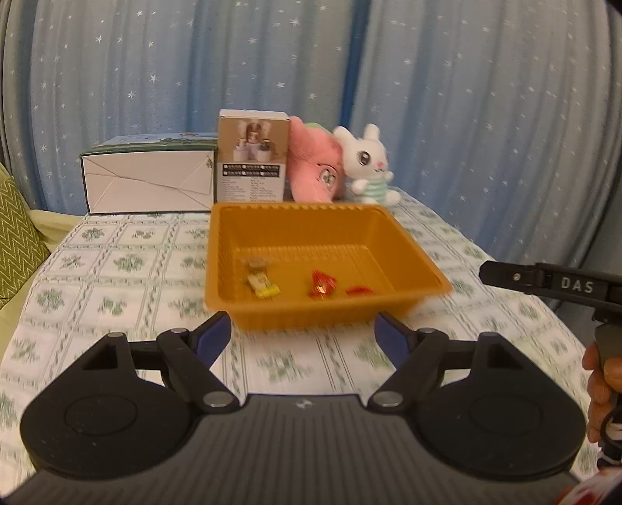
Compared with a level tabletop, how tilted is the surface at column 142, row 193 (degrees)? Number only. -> 84
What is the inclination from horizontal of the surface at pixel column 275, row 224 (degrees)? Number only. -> 79
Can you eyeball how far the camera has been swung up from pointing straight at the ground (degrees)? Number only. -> 57
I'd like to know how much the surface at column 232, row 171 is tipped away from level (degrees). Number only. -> 88
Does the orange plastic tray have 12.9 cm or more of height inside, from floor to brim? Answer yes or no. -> no
